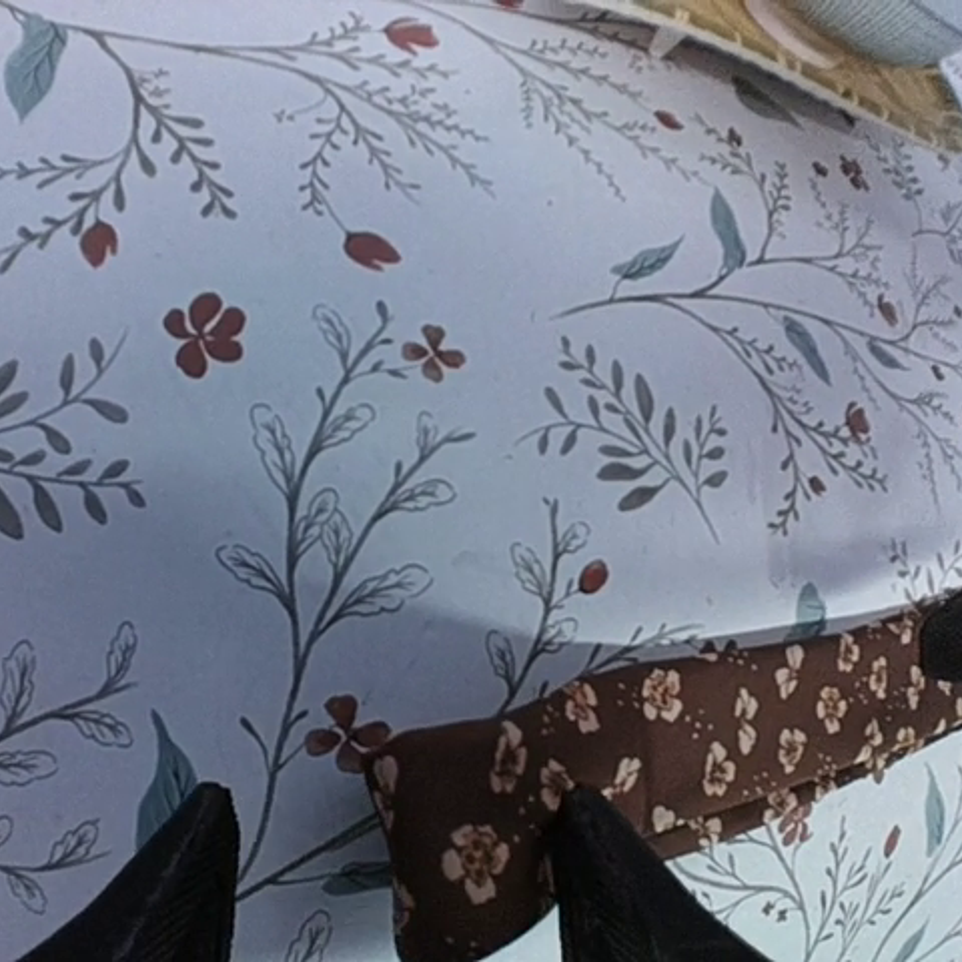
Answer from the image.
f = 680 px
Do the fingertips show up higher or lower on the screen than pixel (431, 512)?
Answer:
The fingertips are lower in the picture.
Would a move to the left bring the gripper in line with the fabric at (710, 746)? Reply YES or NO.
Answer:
NO
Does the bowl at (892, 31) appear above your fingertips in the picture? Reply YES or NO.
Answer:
YES.
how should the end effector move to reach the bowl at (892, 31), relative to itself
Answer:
Travel 16.1 cm to the right, 15.2 cm up and 13.4 cm forward.
